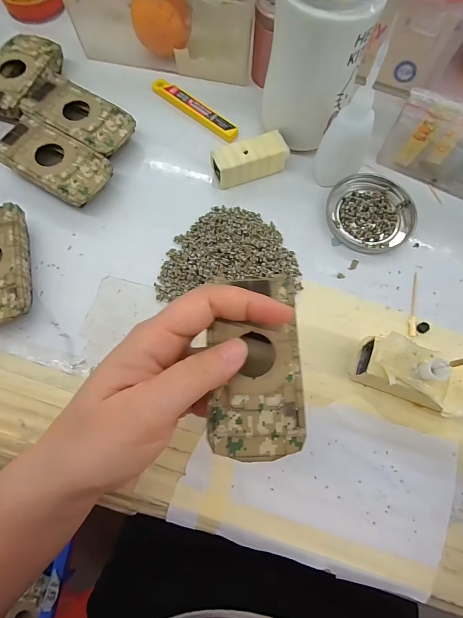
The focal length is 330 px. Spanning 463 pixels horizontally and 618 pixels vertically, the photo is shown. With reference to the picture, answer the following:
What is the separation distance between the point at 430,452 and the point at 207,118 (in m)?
0.349

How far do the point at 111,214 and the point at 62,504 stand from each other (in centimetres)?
23.4

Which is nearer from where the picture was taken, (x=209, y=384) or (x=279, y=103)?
(x=209, y=384)

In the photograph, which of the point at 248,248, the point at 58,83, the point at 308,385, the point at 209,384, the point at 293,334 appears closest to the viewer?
the point at 209,384

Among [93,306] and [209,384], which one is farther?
[93,306]

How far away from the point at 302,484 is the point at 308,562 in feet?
0.162

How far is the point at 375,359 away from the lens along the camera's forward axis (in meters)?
0.227

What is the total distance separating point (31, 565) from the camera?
0.203 meters

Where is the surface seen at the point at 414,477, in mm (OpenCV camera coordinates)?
(134, 124, 233)

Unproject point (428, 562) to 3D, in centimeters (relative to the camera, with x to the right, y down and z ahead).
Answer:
(13.5, 17.4, 21.5)

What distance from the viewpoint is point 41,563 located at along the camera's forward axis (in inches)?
8.21

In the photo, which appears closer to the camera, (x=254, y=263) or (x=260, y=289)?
(x=260, y=289)

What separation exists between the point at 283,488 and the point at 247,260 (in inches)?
7.03

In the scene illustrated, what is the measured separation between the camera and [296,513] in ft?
0.736

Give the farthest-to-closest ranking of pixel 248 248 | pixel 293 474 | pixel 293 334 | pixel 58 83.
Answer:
pixel 58 83
pixel 248 248
pixel 293 474
pixel 293 334

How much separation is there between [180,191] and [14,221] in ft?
0.455

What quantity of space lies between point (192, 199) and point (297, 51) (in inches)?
5.47

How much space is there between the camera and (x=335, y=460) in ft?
0.776

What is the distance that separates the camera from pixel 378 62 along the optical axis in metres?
0.230

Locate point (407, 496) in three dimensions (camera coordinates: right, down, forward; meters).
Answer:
(0.127, 0.135, 0.228)

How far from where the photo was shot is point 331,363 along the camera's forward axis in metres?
0.263

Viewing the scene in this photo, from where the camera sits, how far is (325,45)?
0.815ft

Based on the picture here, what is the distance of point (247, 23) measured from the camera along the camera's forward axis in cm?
31.1
